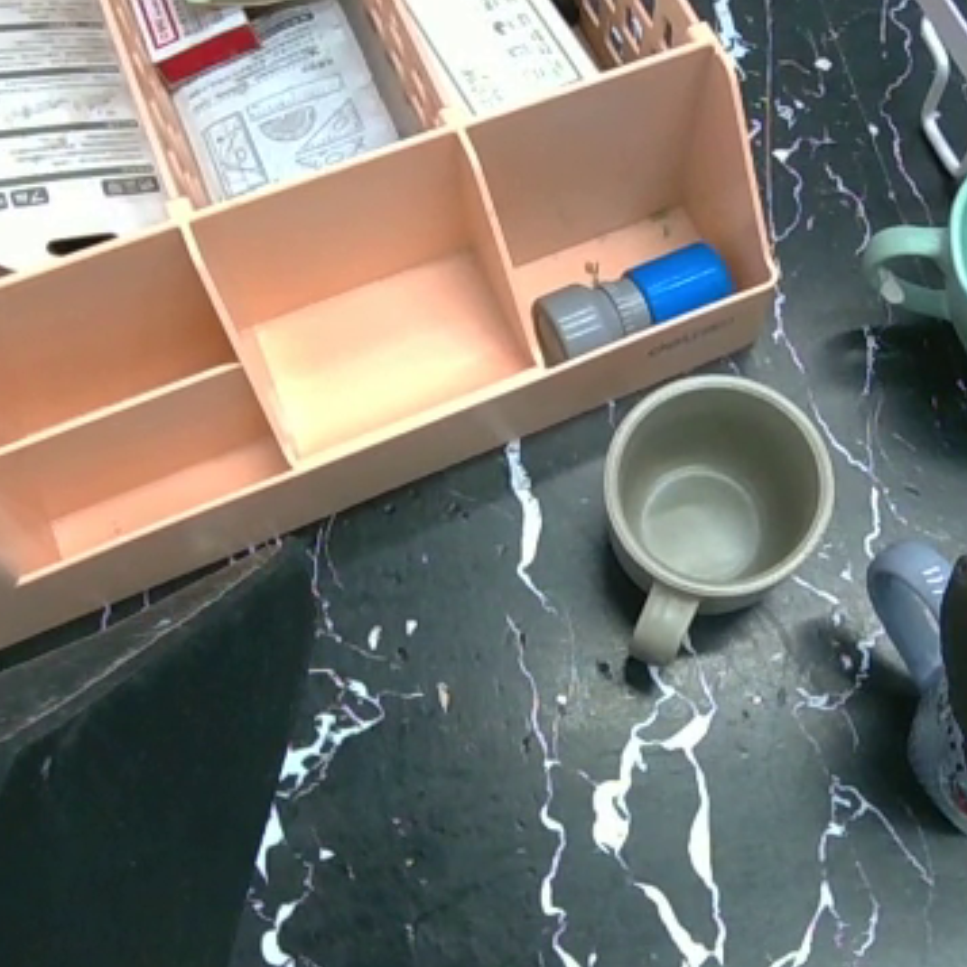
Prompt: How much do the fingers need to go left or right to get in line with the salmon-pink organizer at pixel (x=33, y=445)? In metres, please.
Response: Left by 0.166 m

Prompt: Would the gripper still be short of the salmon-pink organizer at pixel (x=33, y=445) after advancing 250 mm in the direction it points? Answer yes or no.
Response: No

